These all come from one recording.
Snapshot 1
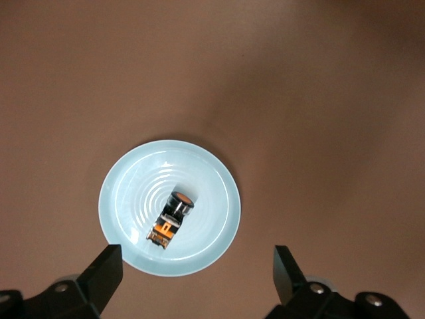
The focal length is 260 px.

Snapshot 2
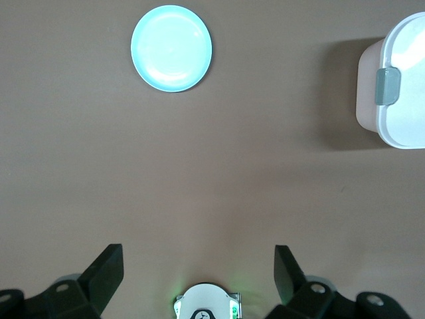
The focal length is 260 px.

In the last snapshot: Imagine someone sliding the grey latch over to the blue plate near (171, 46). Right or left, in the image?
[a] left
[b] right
a
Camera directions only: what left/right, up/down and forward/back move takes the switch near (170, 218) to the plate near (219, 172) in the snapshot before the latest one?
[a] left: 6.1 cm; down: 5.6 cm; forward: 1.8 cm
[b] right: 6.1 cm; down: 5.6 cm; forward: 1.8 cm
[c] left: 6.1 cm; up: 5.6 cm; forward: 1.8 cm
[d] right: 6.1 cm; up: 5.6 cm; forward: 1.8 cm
d
